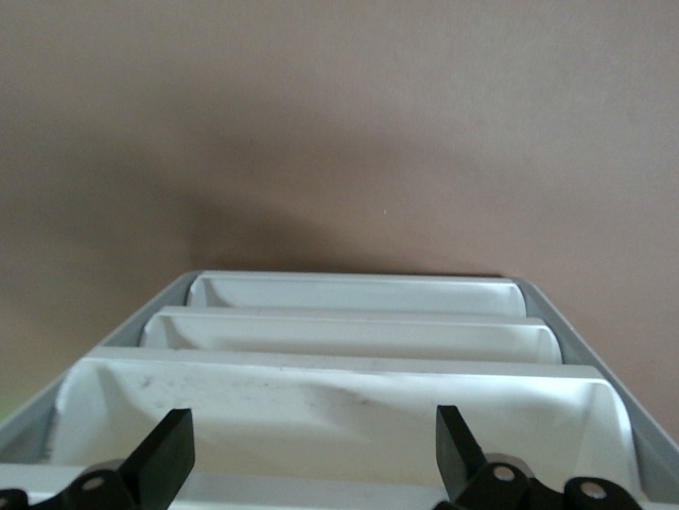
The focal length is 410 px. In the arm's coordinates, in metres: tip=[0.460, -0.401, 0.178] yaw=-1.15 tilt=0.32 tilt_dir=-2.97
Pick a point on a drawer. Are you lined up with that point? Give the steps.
Drawer: at (340, 409)
Going straight down, the gripper lands at: (326, 362)
Error right in the image ≈ 0.006 m
Error up in the image ≈ -0.025 m
Image right, in the arm's axes = (cos(yaw), sin(yaw)) = (cos(-1.15), sin(-1.15)) = (0.408, -0.913)
Image up, in the arm's axes = (-sin(yaw), cos(yaw)) = (0.913, 0.408)
Move = error right × image right + error up × image up = 0.006 × (0.408, -0.913) + (-0.025) × (0.913, 0.408) = (-0.020, -0.016) m
Goal = tip + move = (0.460, -0.401) + (-0.020, -0.016) = (0.440, -0.417) m
Distance to move = √((-0.020)² + (-0.016)²) = 0.026 m
Lined up (within 0.02 m)? 0.026 ≥ 0.02, so no
